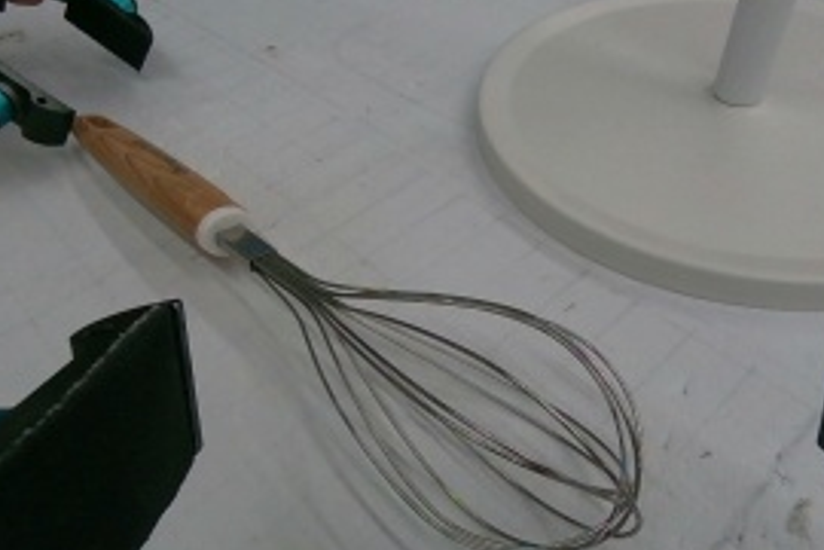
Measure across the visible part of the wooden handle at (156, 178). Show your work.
Real span ≈ 2.0 cm
Opposite edges: (139, 201), (173, 158)
Span in pixels = √((173 - 139)² + (201 - 158)²) = 55 px
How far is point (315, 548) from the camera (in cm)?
16.1
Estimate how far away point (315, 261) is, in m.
0.23
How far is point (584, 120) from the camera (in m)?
0.26
